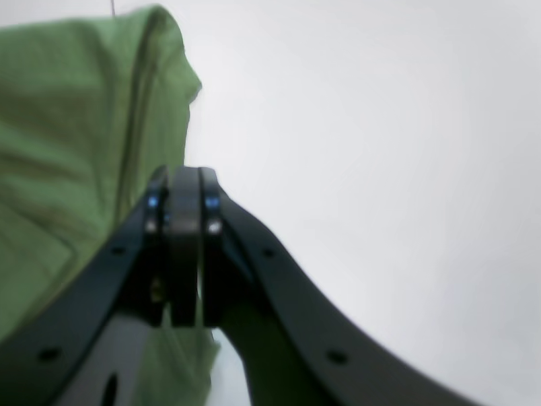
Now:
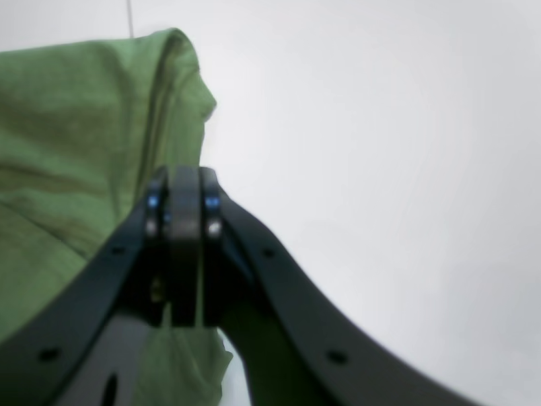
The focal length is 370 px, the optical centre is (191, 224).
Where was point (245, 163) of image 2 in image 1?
[235, 153]
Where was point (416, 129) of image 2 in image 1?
[408, 119]
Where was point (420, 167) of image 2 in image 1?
[412, 157]
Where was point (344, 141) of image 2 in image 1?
[336, 131]
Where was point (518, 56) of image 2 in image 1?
[511, 45]
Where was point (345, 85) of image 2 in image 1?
[337, 74]
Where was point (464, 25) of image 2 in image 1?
[457, 12]
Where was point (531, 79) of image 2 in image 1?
[525, 68]
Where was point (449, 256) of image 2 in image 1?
[440, 248]
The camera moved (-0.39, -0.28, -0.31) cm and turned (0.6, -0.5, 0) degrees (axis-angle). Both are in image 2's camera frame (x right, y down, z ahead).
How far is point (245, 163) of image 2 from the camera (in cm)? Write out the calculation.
Same point in image 1: (235, 153)
Lens distortion: small
Corrected for the turn = (235, 153) rotated by (-0.6, 0.5, 0) degrees = (238, 157)
Disparity in x = 238 - 245 = -7 px, too small to triangulate
Estimated depth ~ 20.0 cm
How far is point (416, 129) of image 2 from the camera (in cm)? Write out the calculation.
Same point in image 1: (408, 119)
Lens distortion: small
Corrected for the turn = (408, 119) rotated by (-0.6, 0.5, 0) degrees = (412, 123)
Disparity in y = 123 - 129 = -6 px, too small to triangulate
Estimated depth ~ 20.0 cm
